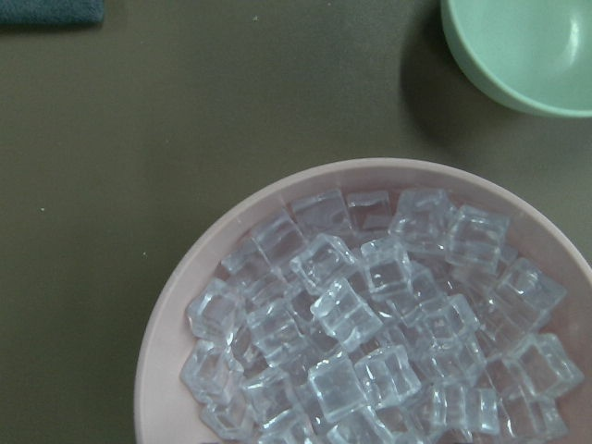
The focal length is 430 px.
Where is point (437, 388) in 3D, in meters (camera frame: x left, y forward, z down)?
(-0.070, 0.215, 0.085)

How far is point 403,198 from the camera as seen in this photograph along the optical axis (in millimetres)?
198

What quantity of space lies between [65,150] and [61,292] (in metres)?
0.09

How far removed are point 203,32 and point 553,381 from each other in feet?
0.88

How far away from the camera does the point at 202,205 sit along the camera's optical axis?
0.27m

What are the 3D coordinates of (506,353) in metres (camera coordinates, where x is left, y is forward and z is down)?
(-0.101, 0.207, 0.064)

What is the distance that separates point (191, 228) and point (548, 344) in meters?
0.20

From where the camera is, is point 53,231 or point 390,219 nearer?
point 390,219

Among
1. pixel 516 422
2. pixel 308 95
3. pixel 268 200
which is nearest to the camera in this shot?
pixel 268 200

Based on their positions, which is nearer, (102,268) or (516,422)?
(516,422)

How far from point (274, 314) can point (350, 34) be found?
17.6cm

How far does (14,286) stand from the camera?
270mm

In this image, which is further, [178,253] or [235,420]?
[178,253]

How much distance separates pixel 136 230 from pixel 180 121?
7.4 centimetres

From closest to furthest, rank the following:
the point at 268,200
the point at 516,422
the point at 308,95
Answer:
1. the point at 268,200
2. the point at 516,422
3. the point at 308,95

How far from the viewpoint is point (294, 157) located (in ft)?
0.88

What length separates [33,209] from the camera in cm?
26.9

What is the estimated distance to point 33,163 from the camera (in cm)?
26.9

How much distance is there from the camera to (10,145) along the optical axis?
269 millimetres

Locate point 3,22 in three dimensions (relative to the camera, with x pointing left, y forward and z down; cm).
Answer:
(18.0, 26.0, -12.1)

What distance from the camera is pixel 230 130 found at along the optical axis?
0.27m

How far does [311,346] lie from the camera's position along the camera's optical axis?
0.22 meters

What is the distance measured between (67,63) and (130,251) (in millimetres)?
124
